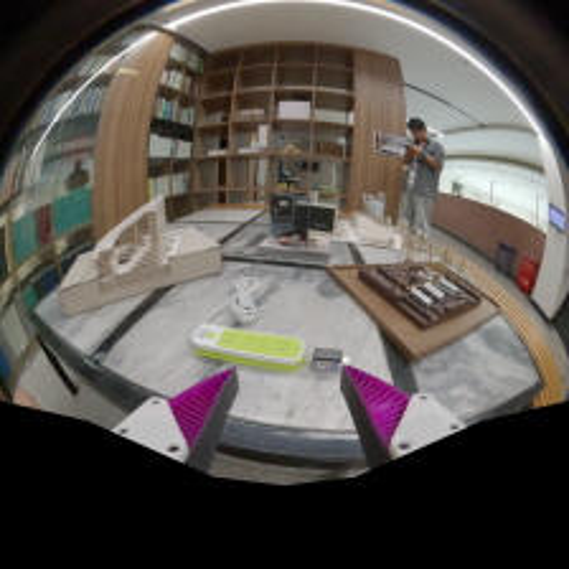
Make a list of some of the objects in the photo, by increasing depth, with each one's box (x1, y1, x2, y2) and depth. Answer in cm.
1. green white power strip: [193, 325, 305, 371], 36.4 cm
2. brown wooden board: [328, 264, 500, 361], 40.3 cm
3. brown architectural model: [358, 262, 483, 330], 51.6 cm
4. white architectural model: [58, 196, 221, 315], 51.6 cm
5. open magazine: [373, 130, 409, 157], 221.2 cm

